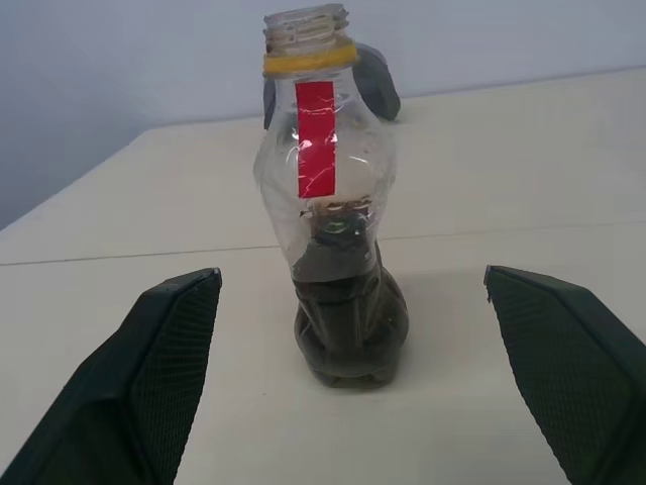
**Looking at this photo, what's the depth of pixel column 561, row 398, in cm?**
7.1cm

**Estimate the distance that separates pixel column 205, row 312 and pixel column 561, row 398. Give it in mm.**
74mm

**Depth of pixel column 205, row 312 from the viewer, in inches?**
3.6in

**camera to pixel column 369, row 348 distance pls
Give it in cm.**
16.3cm

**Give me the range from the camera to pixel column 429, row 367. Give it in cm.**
17.8cm

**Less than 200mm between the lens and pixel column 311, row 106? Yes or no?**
yes

